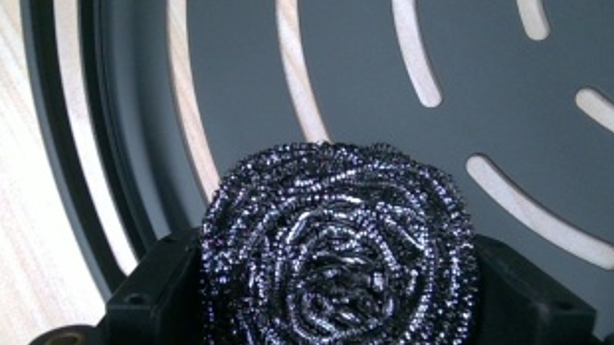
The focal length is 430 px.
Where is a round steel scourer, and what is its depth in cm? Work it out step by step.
Position in the image: (339, 266)
Edges: (203, 284), (476, 284)
Apparent span = 476 - 203 = 273 px
Real span ≈ 4.6 cm
Depth = focal length × real span / apparent span = 430 × 4.6 / 273 = 7.2 cm
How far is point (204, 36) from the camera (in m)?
0.154
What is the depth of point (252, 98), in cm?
15.2
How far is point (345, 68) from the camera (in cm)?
14.9
